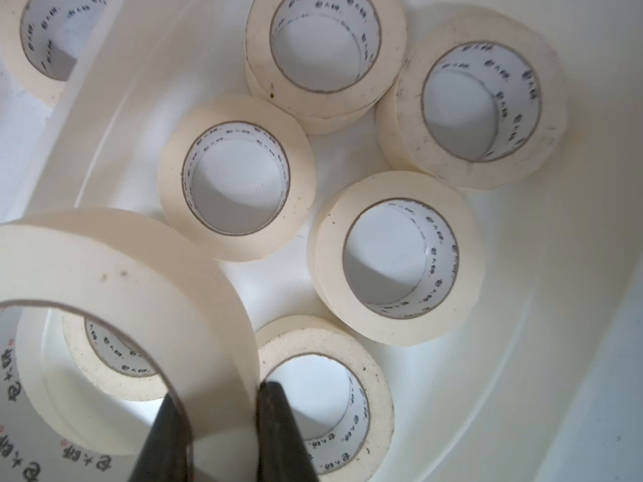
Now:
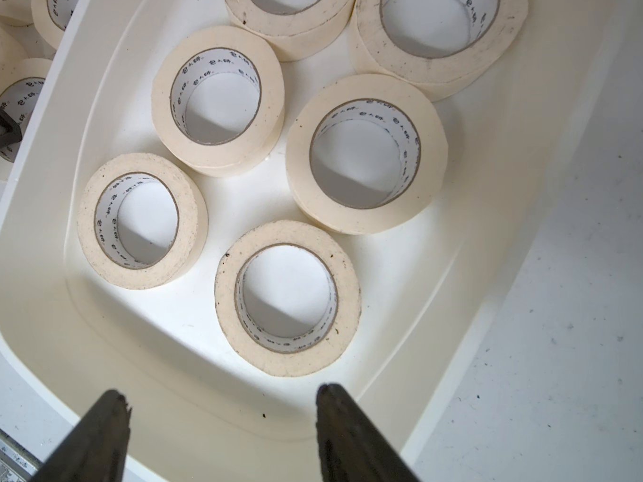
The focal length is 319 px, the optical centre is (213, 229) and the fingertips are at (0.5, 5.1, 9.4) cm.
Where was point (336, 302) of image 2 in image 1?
[367, 418]
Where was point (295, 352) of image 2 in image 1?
[323, 472]
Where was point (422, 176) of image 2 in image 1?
[459, 287]
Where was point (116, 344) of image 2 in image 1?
[108, 453]
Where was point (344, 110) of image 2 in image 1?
[379, 205]
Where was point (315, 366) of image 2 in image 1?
out of view
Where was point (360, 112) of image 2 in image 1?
[391, 204]
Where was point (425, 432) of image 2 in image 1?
out of view
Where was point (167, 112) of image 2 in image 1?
[178, 192]
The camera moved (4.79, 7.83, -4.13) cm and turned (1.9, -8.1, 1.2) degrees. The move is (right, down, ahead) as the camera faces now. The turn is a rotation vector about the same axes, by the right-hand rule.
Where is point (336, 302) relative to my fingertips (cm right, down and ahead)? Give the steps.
Match in image 1: (367, 418)
Lens distortion: small
Corrected for the turn = (367, 418) rotated by (-1.9, 8.1, -1.2) degrees = (436, 446)
Shift in y = 446 − 302 = 144 px
Pixels from centre = 446 − 229 = 217 px
Depth = (focal length × move down − pixels from centre × move ahead) / shift = (319 × 7.83 − 217 × (-4.13)) / 144 = (2497.77 − (-896.21)) / 144 = 3393.98 / 144 = 23.6 cm
Right of the camera ≈ 9.1 cm
Down from the camera ≈ 5.0 cm
Offset = (right, down, depth) − fingertips = (9.1, 5.0, 23.6) − (0.5, 5.1, 9.4) = (8.6, -0.1, 14.2) cm
Between the fingers? no
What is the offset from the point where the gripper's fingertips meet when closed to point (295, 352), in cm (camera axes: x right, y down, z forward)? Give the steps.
Match in image 1: (323, 472)
Lens distortion: small
Corrected for the turn = (323, 472) rotated by (-1.9, 8.1, -1.2) degrees = (386, 503)
Shift in y = 503 − 352 = 151 px
Pixels from centre = 503 − 229 = 274 px
Depth = (focal length × move down − pixels from centre × move ahead) / shift = (319 × 7.83 − 274 × (-4.13)) / 151 = (2497.77 − (-1131.62)) / 151 = 3629.39 / 151 = 24.0 cm
Right of the camera ≈ 6.2 cm
Down from the camera ≈ 8.6 cm
Offset = (right, down, depth) − fingertips = (6.2, 8.6, 24.0) − (0.5, 5.1, 9.4) = (5.7, 3.5, 14.6) cm
Between the fingers? no
